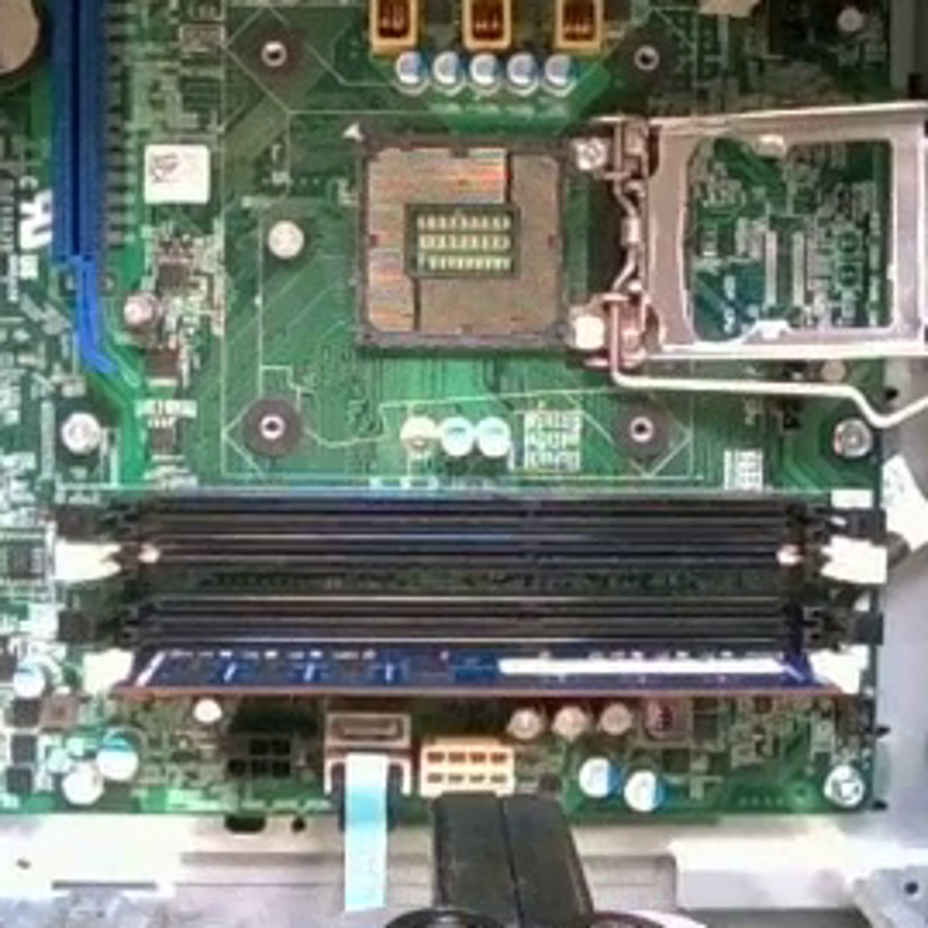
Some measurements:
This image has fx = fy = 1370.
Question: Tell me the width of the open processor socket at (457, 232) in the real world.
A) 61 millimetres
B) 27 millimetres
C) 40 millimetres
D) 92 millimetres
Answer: C

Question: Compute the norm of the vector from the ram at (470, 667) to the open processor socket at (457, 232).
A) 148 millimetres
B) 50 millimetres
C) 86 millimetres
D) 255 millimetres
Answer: C

